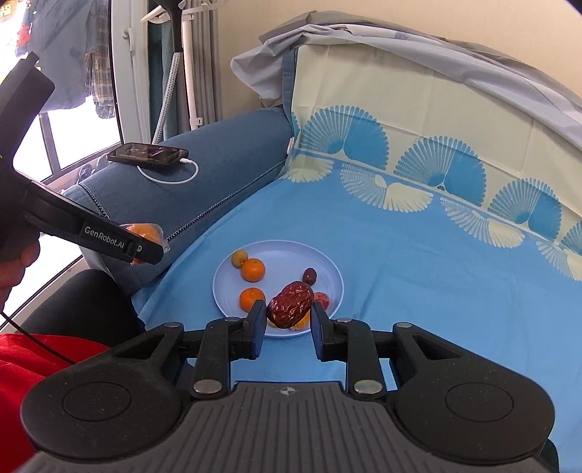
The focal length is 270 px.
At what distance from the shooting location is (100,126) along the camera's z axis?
177.1 centimetres

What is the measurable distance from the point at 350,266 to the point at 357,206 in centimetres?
22.0

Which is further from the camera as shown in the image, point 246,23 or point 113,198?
point 246,23

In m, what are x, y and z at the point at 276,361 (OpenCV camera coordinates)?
(-0.015, 0.149, 0.325)

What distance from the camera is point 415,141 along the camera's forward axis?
64.7 cm

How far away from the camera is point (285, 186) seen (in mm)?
705

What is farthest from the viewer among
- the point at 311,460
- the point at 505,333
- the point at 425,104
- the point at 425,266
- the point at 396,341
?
the point at 425,104

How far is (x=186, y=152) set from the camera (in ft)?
1.484

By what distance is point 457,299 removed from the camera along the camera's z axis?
1.329 ft

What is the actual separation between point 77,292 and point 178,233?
8.23 inches

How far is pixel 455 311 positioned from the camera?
38.6 centimetres

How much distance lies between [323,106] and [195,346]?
2.529ft

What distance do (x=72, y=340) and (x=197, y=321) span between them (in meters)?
0.187

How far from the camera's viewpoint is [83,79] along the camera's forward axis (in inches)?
41.15

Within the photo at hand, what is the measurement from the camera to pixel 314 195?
0.674 m

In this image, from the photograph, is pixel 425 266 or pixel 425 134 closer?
pixel 425 266

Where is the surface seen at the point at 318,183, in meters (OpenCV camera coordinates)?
(0.079, -0.166, 0.727)
